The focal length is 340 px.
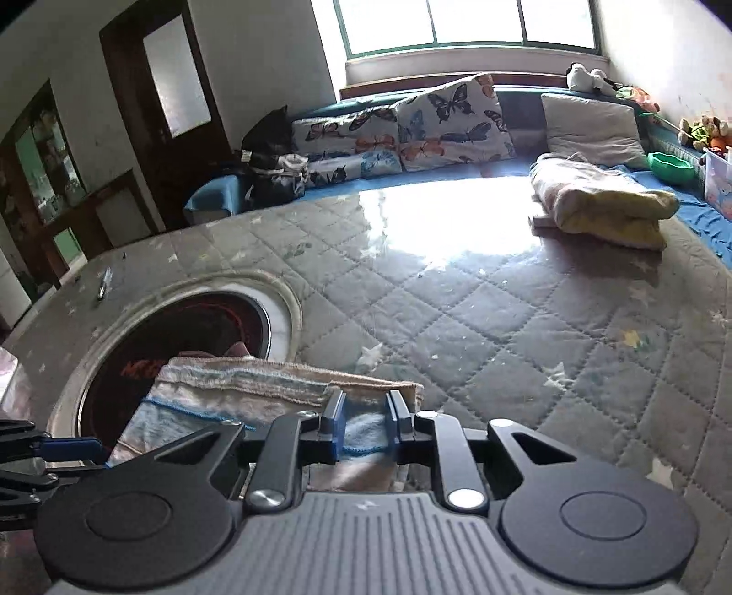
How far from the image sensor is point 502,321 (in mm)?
237

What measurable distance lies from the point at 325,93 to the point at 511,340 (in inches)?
79.60

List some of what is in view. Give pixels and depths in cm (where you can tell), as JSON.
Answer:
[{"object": "bright window", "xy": [466, 23]}, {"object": "grey quilted star-print table cover", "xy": [525, 330], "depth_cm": 22.5}]

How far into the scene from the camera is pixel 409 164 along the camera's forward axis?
1.546 meters

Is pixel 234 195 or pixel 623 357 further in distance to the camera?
pixel 234 195

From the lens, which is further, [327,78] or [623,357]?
[327,78]

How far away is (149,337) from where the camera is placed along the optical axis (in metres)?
0.326

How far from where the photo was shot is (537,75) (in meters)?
1.542

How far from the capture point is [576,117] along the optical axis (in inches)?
51.83

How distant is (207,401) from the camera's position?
19.7 cm

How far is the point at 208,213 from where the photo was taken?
4.437ft

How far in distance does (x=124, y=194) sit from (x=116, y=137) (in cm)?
50.7

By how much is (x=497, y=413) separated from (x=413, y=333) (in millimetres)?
89

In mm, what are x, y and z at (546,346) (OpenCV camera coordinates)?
(123, 20, 209)

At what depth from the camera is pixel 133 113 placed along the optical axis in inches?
72.34

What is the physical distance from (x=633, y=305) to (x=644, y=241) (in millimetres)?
105

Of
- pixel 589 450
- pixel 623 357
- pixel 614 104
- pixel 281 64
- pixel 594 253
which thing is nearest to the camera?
pixel 589 450

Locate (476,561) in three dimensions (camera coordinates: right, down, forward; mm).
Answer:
(17, 37, 40)
